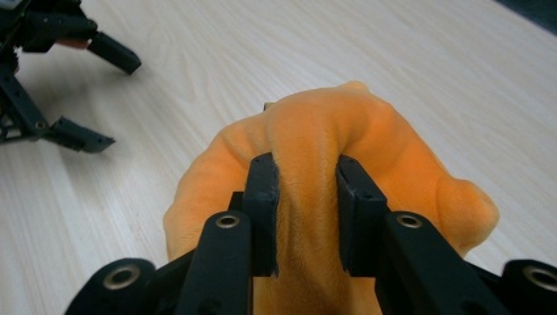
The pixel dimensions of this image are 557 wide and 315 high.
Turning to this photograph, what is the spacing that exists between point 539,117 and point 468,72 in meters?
0.073

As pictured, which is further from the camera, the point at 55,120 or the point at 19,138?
the point at 55,120

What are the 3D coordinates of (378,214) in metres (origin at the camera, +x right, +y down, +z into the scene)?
(0.027, 0.015, 0.075)

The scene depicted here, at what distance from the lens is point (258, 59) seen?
290 millimetres

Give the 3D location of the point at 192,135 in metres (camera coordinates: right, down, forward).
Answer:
(-0.074, -0.019, 0.248)

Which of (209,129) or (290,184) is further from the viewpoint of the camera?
(209,129)

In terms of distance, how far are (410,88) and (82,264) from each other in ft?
1.015

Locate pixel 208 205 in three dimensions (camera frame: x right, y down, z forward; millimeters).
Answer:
(-26, 18, 106)

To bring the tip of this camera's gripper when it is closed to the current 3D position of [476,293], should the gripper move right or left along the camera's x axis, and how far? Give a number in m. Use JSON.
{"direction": "right", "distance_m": 0.025}

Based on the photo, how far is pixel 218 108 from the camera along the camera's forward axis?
26.1 cm

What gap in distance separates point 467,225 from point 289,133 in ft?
0.240

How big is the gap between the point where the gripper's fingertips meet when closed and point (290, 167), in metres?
0.017

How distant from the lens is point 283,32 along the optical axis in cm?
30.9

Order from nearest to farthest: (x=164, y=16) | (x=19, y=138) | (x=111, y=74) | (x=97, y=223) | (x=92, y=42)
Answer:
(x=19, y=138)
(x=97, y=223)
(x=92, y=42)
(x=111, y=74)
(x=164, y=16)

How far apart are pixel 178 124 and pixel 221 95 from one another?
1.90 inches

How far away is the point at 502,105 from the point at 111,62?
369 mm

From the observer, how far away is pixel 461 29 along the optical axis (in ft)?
1.037

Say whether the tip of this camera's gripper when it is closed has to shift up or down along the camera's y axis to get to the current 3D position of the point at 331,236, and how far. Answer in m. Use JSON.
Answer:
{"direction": "down", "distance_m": 0.019}

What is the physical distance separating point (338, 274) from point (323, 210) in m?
0.021

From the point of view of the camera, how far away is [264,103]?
0.868 feet

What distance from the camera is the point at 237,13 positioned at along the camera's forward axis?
323mm

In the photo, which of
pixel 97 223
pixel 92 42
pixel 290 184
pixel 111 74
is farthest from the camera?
pixel 111 74

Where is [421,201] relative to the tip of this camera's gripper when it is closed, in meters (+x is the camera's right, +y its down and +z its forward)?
(0.051, 0.012, 0.006)

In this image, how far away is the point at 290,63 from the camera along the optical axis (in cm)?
28.8

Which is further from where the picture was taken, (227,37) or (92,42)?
(227,37)

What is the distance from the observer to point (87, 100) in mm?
266

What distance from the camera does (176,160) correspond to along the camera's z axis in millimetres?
237
